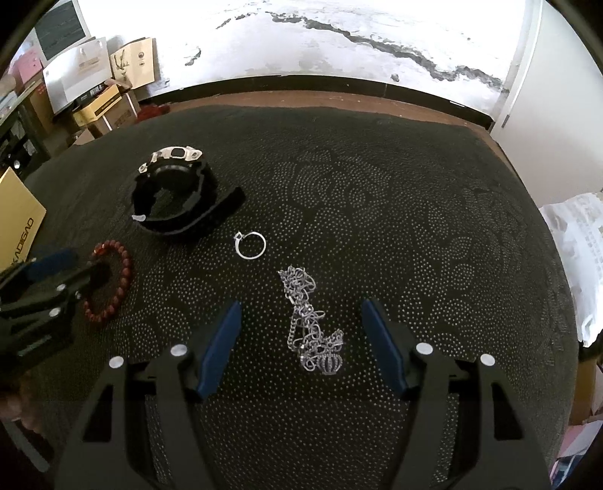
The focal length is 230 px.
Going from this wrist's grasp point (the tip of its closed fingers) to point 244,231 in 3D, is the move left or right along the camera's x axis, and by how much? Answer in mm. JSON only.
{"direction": "left", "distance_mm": 39}

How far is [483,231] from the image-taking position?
14.5cm

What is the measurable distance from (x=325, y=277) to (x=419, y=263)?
0.203 ft

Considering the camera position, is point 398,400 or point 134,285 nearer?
point 398,400

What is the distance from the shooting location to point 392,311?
12.0 cm

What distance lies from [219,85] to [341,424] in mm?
1612

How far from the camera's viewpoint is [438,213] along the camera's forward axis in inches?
6.04

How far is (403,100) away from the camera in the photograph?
1099 millimetres

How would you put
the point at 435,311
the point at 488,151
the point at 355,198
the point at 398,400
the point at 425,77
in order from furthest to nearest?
the point at 425,77 > the point at 488,151 > the point at 355,198 > the point at 435,311 > the point at 398,400

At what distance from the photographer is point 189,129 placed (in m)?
0.217

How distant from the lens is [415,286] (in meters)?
0.127

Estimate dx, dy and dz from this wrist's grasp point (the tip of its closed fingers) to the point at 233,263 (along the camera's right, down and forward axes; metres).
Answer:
(-0.043, -0.026, 0.007)

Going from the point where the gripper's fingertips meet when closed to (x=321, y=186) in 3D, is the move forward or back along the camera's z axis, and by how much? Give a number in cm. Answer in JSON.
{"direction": "forward", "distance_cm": 3.7}

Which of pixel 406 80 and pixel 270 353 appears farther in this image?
pixel 406 80

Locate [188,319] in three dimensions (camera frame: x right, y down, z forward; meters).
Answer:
(-0.067, 0.043, 0.118)

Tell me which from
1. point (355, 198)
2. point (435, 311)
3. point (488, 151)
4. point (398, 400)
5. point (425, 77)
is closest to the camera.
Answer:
point (398, 400)

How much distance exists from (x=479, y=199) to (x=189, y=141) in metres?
0.293

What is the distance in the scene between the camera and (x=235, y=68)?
1034mm

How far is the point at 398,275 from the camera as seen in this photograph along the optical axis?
0.130m

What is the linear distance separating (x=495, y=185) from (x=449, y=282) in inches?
5.84

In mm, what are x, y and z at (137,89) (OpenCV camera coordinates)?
(-1206, -1139, 1046)

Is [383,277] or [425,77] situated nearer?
[383,277]

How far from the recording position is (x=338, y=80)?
1072 millimetres

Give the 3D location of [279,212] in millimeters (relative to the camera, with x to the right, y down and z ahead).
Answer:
(-16, -23, 154)

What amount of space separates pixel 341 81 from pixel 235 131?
1.238 meters

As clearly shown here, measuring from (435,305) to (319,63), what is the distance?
4.520ft

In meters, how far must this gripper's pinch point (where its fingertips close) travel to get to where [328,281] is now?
0.021
